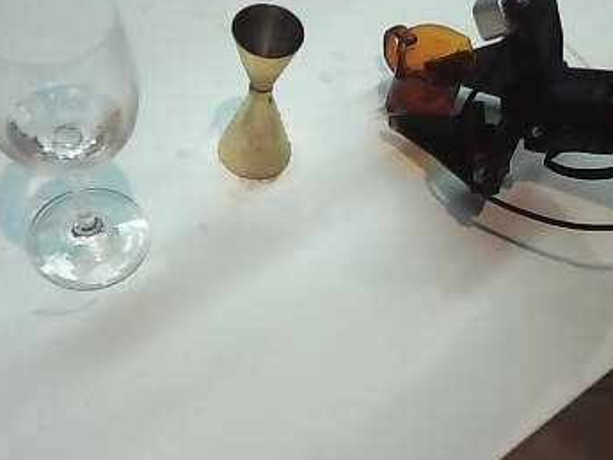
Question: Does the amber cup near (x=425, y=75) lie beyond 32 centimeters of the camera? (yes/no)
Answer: Yes.

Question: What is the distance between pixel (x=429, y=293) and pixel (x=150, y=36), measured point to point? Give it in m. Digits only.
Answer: 0.291

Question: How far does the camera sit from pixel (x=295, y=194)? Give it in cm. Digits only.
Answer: 56.8

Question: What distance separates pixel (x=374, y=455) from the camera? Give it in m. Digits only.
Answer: 0.482

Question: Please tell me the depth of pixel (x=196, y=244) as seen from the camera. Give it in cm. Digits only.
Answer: 54.1

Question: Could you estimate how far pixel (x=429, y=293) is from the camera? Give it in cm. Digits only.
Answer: 54.0

